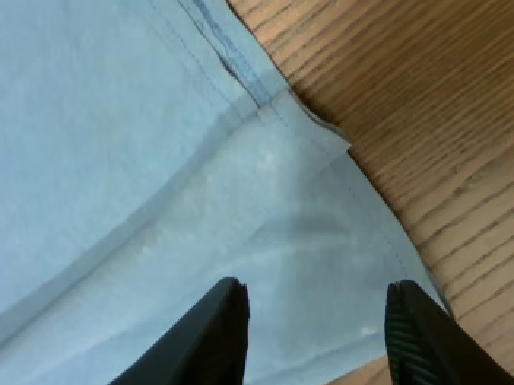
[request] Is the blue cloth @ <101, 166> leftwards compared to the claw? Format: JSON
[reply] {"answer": true}
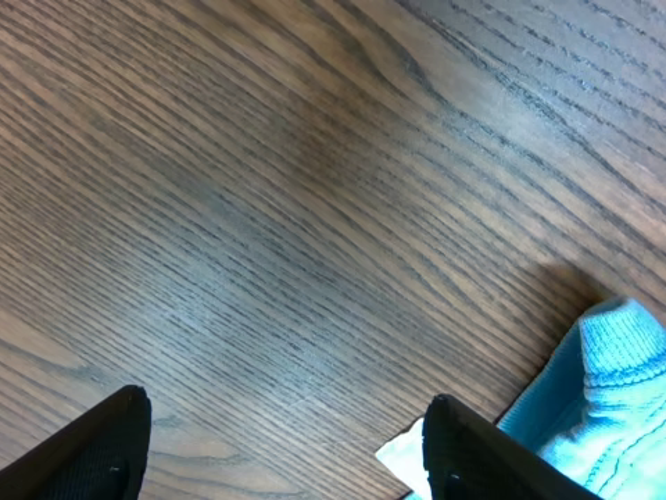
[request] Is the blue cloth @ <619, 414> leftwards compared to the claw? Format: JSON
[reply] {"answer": false}
